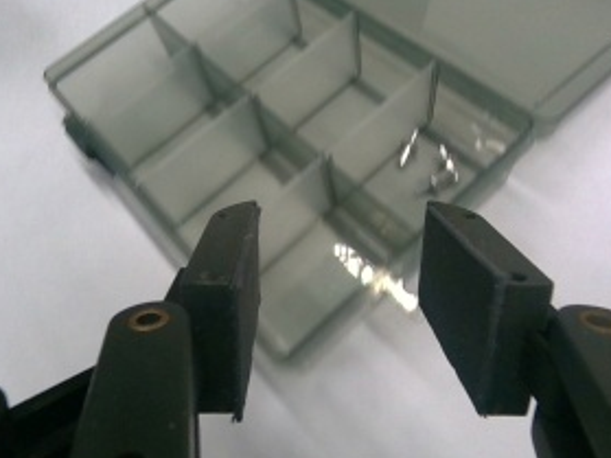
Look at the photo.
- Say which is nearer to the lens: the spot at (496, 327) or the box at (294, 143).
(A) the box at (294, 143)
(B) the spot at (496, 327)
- (B) the spot at (496, 327)
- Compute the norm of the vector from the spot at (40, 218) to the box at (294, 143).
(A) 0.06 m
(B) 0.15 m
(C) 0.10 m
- (B) 0.15 m
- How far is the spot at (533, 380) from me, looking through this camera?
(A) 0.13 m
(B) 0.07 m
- (B) 0.07 m
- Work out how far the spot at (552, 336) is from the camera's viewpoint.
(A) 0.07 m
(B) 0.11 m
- (A) 0.07 m
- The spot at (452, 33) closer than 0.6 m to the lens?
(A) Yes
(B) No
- (A) Yes
